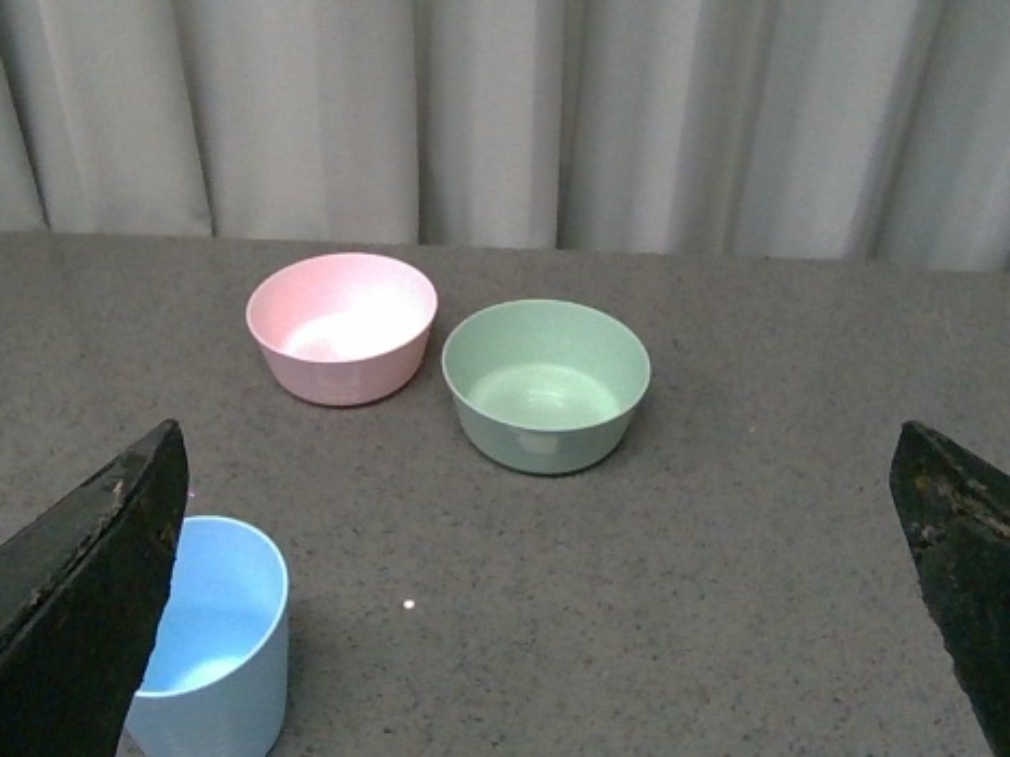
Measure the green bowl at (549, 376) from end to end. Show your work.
True size ≈ 11.4 cm
Edge pixels: (449, 387), (646, 387)
Size in the image = 646 − 449 = 197 px
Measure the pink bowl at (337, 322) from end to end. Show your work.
True size ≈ 11.5 cm
Edge pixels: (249, 328), (428, 328)
Size in the image = 428 − 249 = 179 px
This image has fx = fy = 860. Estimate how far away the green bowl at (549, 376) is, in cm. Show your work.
Distance = focal length × true size / size in the image = 860 × 11.4 / 197 = 49.8 cm
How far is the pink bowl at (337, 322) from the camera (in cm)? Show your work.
Distance = focal length × true size / size in the image = 860 × 11.5 / 179 = 55.3 cm
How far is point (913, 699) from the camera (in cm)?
36.5
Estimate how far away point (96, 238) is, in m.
0.716
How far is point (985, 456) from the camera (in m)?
0.493
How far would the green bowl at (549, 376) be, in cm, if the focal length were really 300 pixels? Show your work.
Distance = focal length × true size / size in the image = 300 × 11.4 / 197 = 17.4 cm
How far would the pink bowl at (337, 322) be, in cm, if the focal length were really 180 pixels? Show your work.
Distance = focal length × true size / size in the image = 180 × 11.5 / 179 = 11.6 cm
